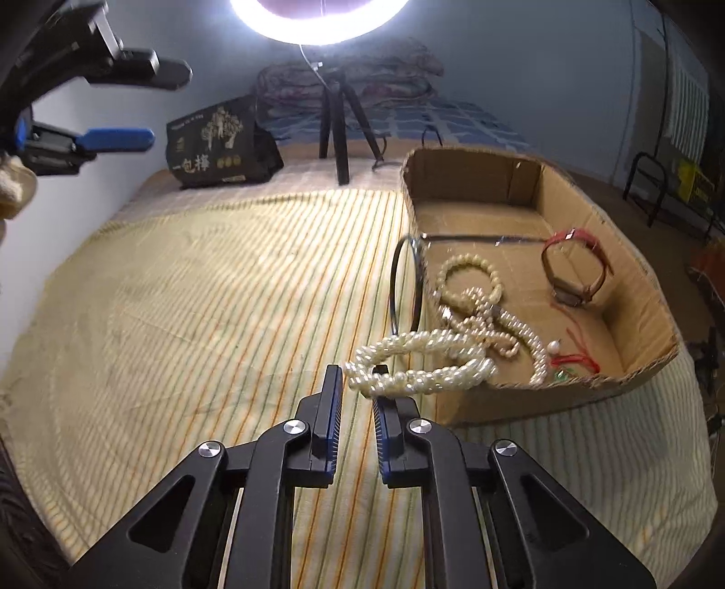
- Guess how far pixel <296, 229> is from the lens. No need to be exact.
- 0.28 m from the camera.
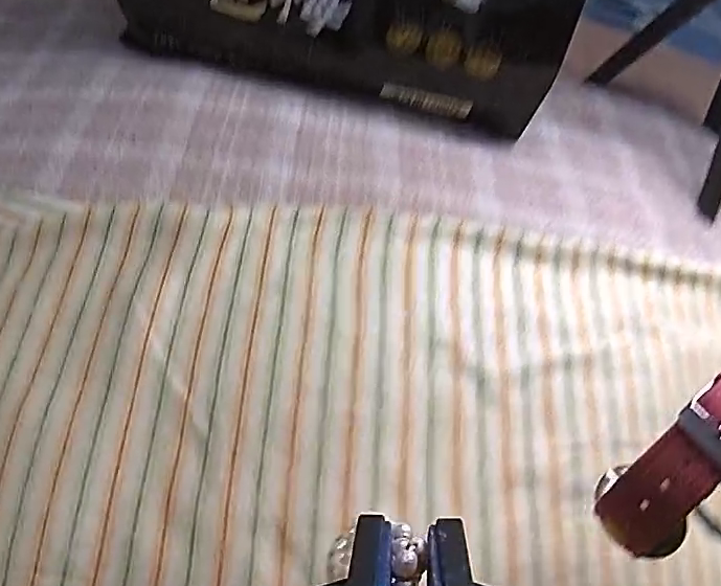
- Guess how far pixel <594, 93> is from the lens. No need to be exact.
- 0.40 m from the camera.
